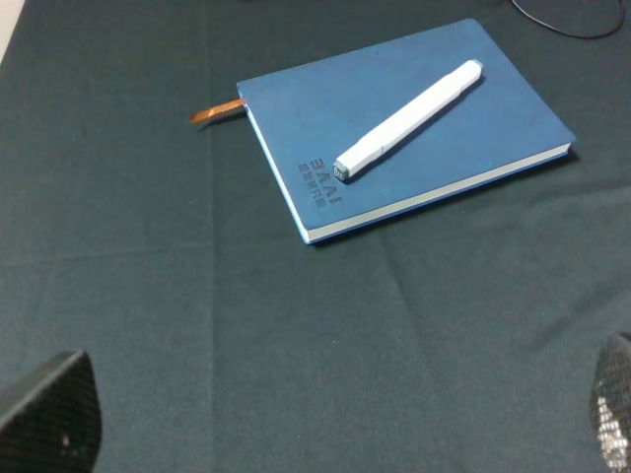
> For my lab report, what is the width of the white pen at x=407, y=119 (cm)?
approximately 2 cm
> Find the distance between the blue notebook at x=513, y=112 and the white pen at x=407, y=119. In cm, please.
approximately 8 cm
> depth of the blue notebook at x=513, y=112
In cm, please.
approximately 44 cm
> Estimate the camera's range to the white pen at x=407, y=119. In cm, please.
approximately 42 cm
